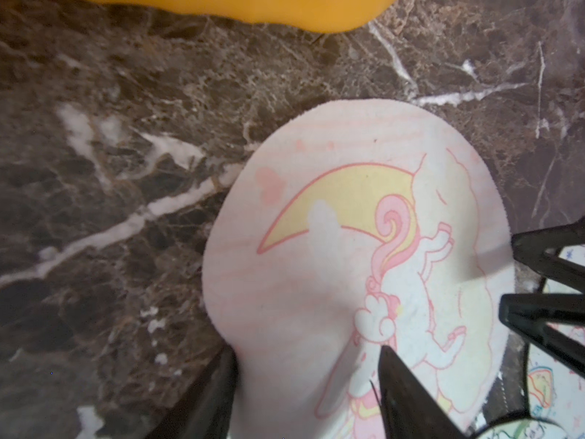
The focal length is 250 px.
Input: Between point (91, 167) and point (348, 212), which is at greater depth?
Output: point (348, 212)
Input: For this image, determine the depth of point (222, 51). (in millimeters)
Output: 95
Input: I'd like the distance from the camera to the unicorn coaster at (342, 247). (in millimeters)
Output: 108
